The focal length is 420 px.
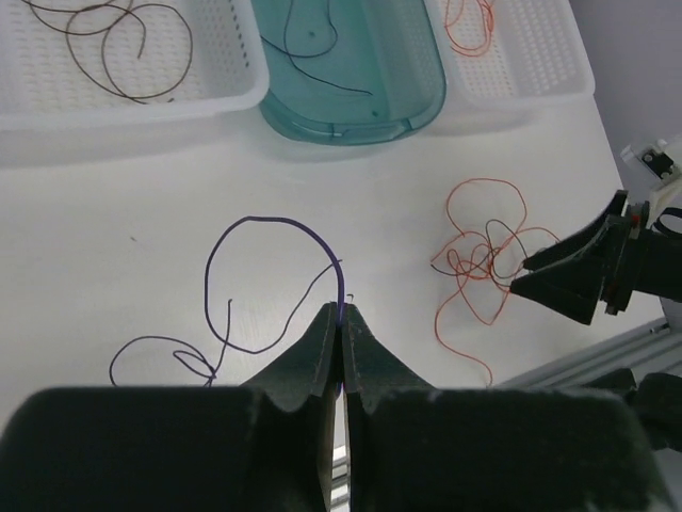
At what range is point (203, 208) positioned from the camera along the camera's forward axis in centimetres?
46.8

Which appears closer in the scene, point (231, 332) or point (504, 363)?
point (231, 332)

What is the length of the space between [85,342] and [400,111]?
0.47 metres

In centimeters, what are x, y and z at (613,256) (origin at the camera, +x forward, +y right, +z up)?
(34.2, 24.0, 0.6)

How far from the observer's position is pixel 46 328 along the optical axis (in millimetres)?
397

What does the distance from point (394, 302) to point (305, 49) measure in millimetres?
350

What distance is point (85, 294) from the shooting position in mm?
413

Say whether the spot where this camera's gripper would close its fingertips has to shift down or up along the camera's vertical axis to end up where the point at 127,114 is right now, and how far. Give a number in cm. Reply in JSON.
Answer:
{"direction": "up", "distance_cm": 14.4}

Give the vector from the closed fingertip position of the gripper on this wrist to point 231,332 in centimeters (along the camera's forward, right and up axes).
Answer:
(30.5, -10.3, -5.7)

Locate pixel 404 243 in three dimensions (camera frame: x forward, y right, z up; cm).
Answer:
(55.0, 9.9, 2.7)

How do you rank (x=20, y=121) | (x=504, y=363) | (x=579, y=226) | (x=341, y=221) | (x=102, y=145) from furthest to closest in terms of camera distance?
(x=579, y=226)
(x=504, y=363)
(x=341, y=221)
(x=102, y=145)
(x=20, y=121)

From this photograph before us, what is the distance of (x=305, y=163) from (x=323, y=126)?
0.08 meters

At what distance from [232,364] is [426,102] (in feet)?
1.27

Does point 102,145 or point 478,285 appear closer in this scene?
point 102,145

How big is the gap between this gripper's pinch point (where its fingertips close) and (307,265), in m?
0.35

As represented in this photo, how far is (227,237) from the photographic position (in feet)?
1.54

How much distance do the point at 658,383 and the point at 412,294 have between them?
32.9cm

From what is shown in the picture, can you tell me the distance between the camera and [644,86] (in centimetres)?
72.9

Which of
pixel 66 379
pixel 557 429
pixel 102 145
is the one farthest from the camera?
pixel 102 145

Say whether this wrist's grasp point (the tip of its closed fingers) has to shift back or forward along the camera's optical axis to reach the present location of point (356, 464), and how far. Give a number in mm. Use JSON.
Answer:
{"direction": "back", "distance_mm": 94}

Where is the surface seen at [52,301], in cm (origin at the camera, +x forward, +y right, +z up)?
(40.3, -26.3, -3.6)

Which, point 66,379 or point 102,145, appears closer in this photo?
point 66,379

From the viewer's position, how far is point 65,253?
41.4 centimetres

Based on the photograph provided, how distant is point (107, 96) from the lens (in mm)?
447

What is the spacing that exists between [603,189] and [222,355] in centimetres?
69.4

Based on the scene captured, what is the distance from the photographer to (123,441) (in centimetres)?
3.1

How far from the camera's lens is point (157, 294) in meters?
0.43
